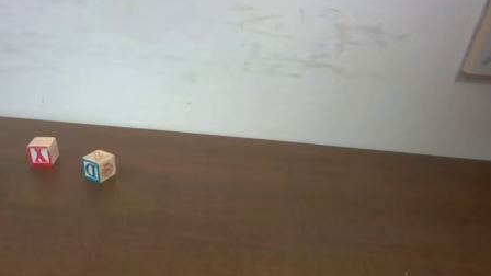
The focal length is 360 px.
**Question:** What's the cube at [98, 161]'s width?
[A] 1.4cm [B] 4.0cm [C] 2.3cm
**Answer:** [B] 4.0cm

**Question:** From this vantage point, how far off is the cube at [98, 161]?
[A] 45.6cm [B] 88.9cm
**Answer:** [A] 45.6cm

